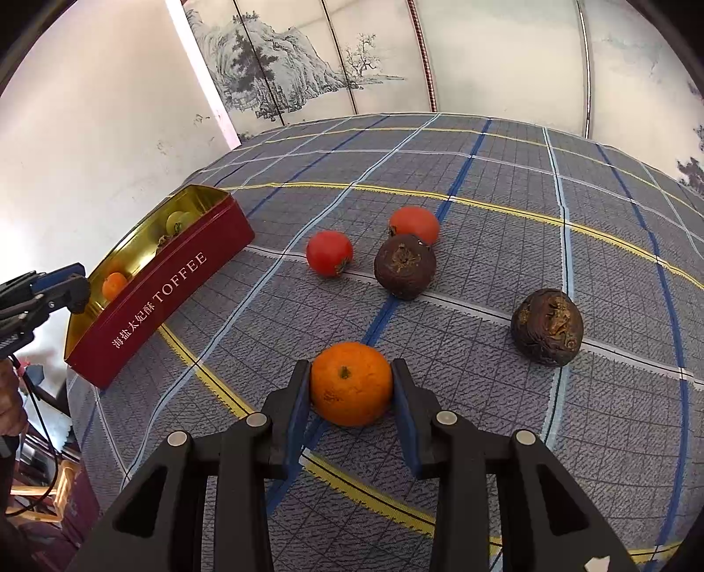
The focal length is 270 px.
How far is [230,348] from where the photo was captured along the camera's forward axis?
0.537 ft

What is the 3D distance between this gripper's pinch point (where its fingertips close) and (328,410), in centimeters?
3.0

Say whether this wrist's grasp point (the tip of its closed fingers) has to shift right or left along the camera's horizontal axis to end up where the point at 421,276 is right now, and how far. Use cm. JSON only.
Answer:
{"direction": "right", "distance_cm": 3.7}

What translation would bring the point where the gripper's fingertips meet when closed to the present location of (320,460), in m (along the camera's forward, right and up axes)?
(-0.022, -0.015, -0.037)

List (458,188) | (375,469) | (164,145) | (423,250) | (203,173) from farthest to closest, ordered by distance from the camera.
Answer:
(164,145)
(203,173)
(458,188)
(423,250)
(375,469)

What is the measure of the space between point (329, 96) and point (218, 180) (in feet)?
3.072

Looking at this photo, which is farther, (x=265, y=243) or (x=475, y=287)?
(x=265, y=243)

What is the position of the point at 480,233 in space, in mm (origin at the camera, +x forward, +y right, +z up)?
(177, 93, 47)

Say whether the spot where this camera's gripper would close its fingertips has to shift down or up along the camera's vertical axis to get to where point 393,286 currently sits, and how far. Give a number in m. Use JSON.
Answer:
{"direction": "up", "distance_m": 0.044}

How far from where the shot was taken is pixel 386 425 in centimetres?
11.2

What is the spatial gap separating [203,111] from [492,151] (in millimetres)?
1936

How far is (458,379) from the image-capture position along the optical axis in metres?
0.118

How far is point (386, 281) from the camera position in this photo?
15.0 centimetres

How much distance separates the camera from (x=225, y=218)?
0.214 metres

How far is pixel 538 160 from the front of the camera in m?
0.237

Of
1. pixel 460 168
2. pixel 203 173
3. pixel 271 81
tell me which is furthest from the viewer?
pixel 271 81

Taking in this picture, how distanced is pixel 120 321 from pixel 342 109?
4.178 ft

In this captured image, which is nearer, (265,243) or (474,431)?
(474,431)

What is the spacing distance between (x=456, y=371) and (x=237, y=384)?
0.121 metres

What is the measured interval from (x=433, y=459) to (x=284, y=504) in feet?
0.261

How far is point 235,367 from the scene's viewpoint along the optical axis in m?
0.153

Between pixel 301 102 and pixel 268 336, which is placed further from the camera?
pixel 301 102

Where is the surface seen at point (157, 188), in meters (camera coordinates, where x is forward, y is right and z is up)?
(1.302, -1.249, 0.711)

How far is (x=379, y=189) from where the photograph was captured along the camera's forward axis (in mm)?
249

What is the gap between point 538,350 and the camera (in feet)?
0.328

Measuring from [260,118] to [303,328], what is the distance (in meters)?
1.689

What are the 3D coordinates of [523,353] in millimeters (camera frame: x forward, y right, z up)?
(111, 84, -27)
